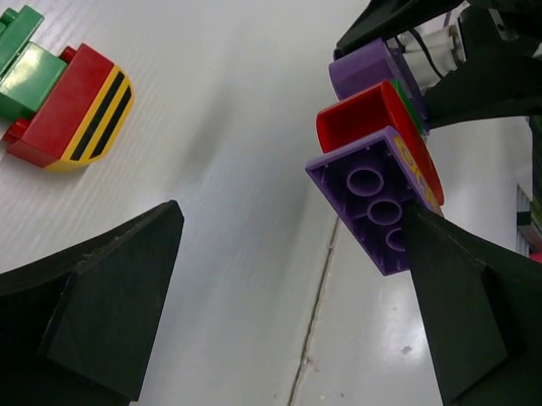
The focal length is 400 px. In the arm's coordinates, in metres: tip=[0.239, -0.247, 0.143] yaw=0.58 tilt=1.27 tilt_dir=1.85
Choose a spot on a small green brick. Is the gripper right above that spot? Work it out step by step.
Small green brick: pixel (18, 96)
Going straight down, the gripper lands at: (139, 239)
Gap right in the image: about -0.078 m
Gap up in the image: about 0.061 m
Image right, in the arm's axes = (cos(yaw), sin(yaw)) = (cos(0.58), sin(0.58)) = (0.836, 0.548)
Image up, in the arm's axes = (-sin(yaw), cos(yaw)) = (-0.548, 0.836)
Move = gap right * image right + gap up * image up = -0.078 * (0.836, 0.548) + 0.061 * (-0.548, 0.836) = (-0.099, 0.008) m
Target = tip + move = (0.239, -0.247) + (-0.099, 0.008) = (0.140, -0.239) m
Length of the move = sqrt((-0.099)^2 + 0.008^2) = 0.099 m
Lined up (within 0.02 m)? 0.099 >= 0.02, so no
